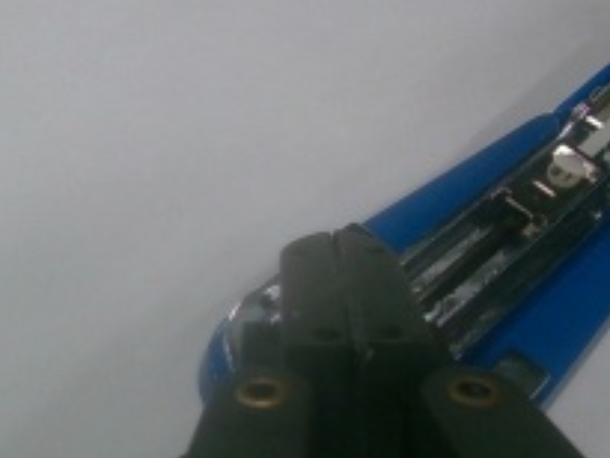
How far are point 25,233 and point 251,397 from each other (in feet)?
0.358

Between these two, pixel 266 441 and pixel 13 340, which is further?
pixel 13 340

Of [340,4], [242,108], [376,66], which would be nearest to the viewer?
[242,108]

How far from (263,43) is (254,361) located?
15.1 cm

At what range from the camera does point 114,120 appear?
0.620 ft

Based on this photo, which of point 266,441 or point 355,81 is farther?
point 355,81

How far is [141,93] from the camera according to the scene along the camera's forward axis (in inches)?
7.82

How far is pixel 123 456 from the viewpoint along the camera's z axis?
0.123 meters

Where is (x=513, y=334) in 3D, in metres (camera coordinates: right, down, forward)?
(0.043, 0.022, 0.137)

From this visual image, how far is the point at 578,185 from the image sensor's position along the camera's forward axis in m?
0.144

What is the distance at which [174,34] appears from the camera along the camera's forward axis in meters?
0.221

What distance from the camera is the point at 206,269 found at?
156mm

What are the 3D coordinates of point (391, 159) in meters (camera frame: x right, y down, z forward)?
(0.025, -0.020, 0.190)

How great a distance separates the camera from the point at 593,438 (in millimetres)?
137

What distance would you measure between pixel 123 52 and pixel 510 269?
145 mm

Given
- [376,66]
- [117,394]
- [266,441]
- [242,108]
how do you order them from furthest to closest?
[376,66] > [242,108] > [117,394] > [266,441]

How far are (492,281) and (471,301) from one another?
0.54 inches

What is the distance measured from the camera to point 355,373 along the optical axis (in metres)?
0.079

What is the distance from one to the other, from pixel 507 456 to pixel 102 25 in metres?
0.204

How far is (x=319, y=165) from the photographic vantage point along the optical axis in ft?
0.606

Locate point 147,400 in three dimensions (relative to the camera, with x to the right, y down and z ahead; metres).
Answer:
(-0.033, 0.036, 0.132)

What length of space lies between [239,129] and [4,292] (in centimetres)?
8.1

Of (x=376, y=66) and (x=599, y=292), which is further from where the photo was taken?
(x=376, y=66)
